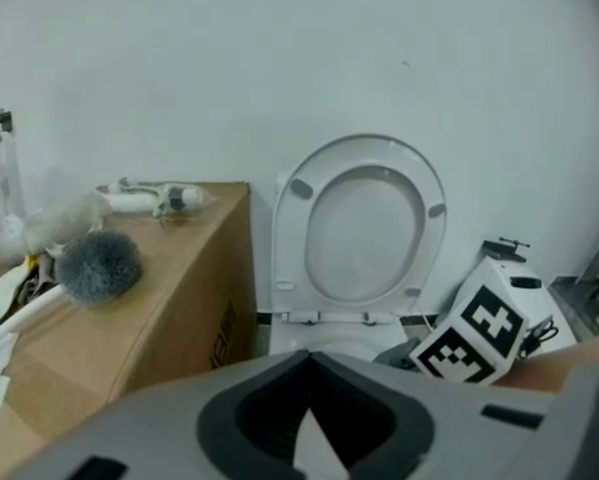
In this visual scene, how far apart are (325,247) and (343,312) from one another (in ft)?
0.629

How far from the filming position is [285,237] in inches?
13.96

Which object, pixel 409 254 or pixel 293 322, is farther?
pixel 293 322

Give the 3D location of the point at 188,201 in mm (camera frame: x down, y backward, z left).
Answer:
(-82, -373, 228)

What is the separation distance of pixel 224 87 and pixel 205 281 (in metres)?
0.475

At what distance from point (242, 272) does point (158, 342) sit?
369mm

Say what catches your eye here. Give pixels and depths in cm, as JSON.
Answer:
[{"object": "lid", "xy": [362, 229], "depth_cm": 36.7}]

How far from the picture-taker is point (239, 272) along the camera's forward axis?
1.663 feet

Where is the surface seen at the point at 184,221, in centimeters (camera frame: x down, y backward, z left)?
(-3.7, -35.5, 22.4)

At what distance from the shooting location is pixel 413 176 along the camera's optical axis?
0.312 meters

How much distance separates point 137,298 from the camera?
18.4 centimetres

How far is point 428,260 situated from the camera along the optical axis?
0.375m

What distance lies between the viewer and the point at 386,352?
0.807 feet

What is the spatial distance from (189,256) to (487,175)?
2.924 ft

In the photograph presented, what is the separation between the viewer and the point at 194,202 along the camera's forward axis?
1.242ft

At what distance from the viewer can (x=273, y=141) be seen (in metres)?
0.492
